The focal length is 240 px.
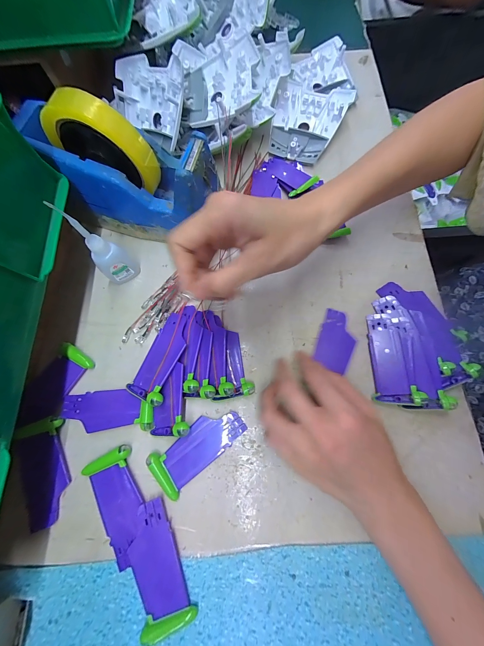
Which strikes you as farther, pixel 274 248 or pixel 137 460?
pixel 137 460

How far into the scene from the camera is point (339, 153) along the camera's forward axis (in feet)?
1.092

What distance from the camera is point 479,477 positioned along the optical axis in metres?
0.213

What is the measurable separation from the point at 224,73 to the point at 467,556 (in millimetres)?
546

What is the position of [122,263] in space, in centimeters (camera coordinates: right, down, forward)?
(-12.9, -6.4, 25.8)

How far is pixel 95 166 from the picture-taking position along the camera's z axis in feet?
0.740

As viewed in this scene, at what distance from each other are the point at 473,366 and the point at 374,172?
0.649 feet

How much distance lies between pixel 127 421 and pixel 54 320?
152 millimetres

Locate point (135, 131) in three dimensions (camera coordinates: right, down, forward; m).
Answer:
(-0.096, -0.171, 0.213)

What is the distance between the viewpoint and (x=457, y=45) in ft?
1.607

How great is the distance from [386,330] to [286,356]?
108mm

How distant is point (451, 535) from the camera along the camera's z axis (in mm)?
203

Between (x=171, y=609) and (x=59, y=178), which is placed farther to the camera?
(x=59, y=178)

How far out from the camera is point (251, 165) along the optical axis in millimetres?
325

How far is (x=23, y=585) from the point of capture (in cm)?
20.0

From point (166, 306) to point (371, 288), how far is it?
23.2 cm

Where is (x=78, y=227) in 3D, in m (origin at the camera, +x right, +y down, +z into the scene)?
(-0.142, -0.083, 0.209)

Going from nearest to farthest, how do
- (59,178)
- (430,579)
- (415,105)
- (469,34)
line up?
(430,579), (59,178), (469,34), (415,105)

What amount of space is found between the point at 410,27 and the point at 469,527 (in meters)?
0.800

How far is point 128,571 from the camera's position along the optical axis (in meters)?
0.201

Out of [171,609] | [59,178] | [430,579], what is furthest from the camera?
[59,178]

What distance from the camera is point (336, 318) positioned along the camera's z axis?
262 mm

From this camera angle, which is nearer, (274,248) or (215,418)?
(274,248)
